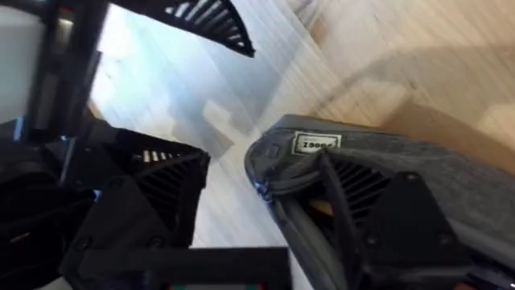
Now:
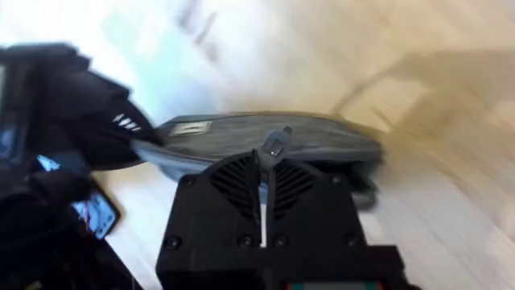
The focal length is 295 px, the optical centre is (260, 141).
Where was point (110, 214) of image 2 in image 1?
hidden
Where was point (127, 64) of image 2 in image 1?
hidden
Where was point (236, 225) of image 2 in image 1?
on the gripper
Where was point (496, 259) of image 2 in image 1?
out of view
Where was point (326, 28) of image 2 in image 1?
out of view
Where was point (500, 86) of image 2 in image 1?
out of view
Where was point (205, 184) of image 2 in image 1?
on the gripper
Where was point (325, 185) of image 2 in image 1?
on the gripper
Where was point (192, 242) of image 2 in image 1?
on the gripper
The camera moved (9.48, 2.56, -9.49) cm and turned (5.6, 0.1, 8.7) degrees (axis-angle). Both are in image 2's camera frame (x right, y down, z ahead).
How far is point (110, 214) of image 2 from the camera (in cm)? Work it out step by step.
Match in image 1: hidden, so can't triangulate
Depth ≈ 47.2 cm
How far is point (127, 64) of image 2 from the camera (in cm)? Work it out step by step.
Match in image 1: hidden, so can't triangulate
Depth ≈ 41.1 cm
